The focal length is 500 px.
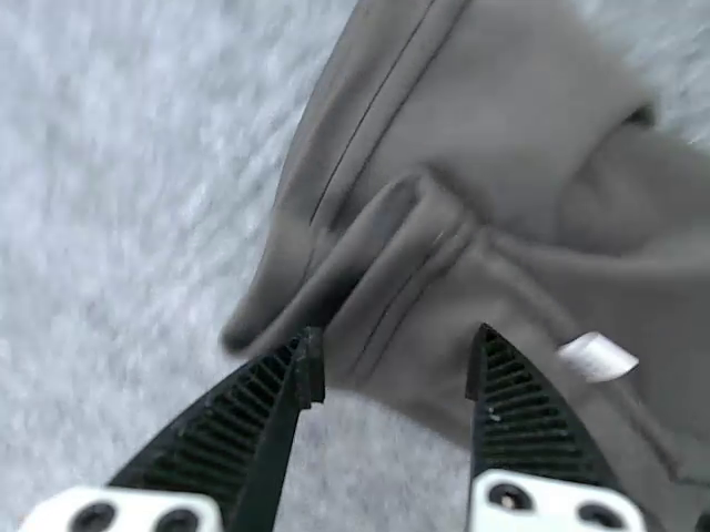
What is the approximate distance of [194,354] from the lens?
172mm

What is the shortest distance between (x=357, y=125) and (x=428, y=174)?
0.069 feet

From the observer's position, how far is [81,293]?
0.531 feet

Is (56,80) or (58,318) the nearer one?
(56,80)

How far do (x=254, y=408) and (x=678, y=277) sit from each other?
0.371 feet

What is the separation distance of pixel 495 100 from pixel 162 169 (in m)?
0.091

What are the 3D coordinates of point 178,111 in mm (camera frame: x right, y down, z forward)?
(-44, -40, 137)

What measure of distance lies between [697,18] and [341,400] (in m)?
0.153

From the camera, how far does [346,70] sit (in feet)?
0.381

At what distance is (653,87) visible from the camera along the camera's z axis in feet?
0.438

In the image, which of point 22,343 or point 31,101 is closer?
point 31,101

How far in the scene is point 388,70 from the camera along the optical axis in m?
0.117

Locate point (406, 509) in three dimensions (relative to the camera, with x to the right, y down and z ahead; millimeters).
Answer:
(26, 101, 206)

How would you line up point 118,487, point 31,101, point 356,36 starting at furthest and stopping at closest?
point 31,101, point 356,36, point 118,487

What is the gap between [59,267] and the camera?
15.8 centimetres

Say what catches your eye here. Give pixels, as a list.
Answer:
- white label (597, 356)

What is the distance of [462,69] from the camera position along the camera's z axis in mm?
117

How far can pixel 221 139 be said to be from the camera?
0.459ft
